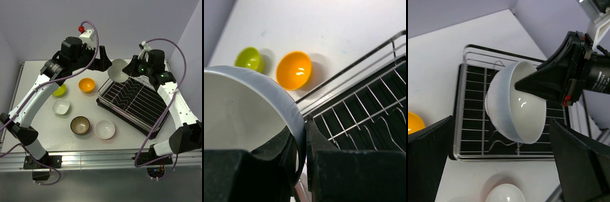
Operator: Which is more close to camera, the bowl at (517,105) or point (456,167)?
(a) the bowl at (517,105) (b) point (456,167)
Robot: a
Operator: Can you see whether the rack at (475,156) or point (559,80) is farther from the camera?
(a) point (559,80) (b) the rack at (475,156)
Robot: b
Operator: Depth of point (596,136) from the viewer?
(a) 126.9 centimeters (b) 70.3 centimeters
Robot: b
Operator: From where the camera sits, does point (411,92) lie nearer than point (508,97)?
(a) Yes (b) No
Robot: b
